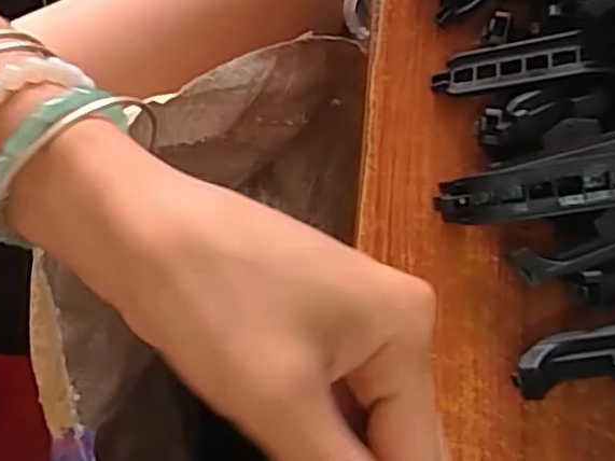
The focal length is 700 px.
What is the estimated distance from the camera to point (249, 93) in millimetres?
320

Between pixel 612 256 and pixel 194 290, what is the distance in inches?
6.01

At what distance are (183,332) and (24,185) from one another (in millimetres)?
74

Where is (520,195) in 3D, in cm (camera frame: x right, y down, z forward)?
(7.6, -1.3, 25.1)

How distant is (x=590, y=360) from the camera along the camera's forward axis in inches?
9.48

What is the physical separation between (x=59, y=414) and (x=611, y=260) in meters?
0.22

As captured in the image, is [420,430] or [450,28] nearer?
[420,430]

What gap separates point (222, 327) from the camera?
16.0cm

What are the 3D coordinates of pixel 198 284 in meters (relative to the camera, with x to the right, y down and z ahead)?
(-0.025, 0.013, 0.163)

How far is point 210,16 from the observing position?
0.42 metres

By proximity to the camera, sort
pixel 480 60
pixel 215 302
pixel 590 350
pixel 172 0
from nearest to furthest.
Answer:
pixel 215 302 < pixel 590 350 < pixel 480 60 < pixel 172 0

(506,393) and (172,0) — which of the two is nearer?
(506,393)

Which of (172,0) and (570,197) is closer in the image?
(570,197)

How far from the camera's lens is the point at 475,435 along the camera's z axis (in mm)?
250

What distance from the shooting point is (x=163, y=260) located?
0.17m

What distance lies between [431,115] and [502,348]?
3.74 inches

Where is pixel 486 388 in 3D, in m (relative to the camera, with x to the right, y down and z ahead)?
(0.065, 0.057, 0.254)

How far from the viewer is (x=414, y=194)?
0.27m

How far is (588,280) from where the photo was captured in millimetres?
243

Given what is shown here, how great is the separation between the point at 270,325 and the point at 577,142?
152mm

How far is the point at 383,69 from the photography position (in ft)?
0.94

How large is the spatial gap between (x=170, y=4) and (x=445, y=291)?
0.26 metres

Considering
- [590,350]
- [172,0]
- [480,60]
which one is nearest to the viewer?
[590,350]
